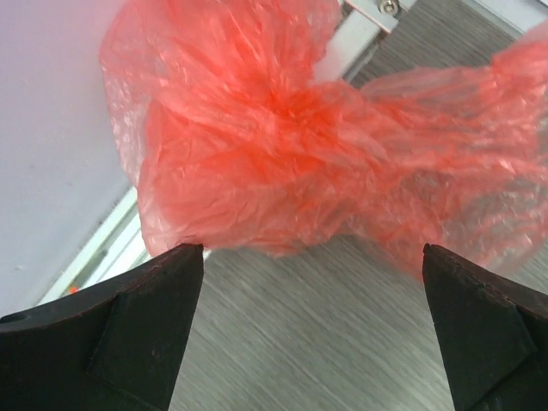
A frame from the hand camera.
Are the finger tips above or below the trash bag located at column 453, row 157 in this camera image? below
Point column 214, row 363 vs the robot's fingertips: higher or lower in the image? lower
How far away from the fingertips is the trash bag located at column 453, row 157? approx 8.8 centimeters
